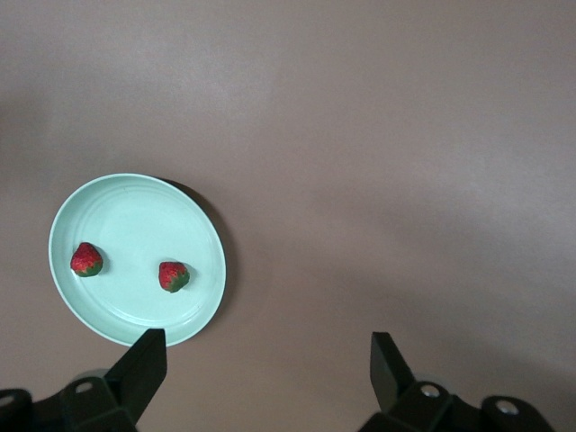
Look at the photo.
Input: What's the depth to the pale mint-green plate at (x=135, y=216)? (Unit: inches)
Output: Roughly 15.1in from the viewpoint.
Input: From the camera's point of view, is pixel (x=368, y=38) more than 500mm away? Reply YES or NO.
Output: NO
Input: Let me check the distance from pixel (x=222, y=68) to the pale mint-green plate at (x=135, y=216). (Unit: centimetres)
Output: That's roughly 18.4cm.
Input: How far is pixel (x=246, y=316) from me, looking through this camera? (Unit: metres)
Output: About 0.405m from the camera.
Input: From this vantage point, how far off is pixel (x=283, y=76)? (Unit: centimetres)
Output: Its depth is about 34.7cm.
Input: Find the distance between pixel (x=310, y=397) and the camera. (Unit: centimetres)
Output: Roughly 42.2cm from the viewpoint.
